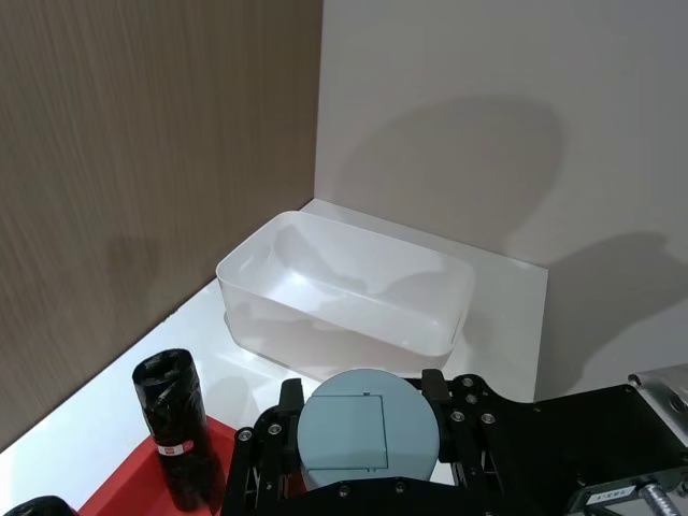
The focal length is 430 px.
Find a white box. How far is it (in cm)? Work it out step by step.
Position in the image: (326, 296)
Opposite edges: (315, 378), (360, 229)
Span in pixels = √((360 - 315)² + (378 - 229)²) = 156 px
Actual span ≈ 22.0 cm
Distance = focal length × actual span / span in pixels = 430 × 22.0 / 156 = 60.6 cm
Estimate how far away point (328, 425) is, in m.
0.158
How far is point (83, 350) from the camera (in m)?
0.490
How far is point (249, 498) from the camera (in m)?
0.142
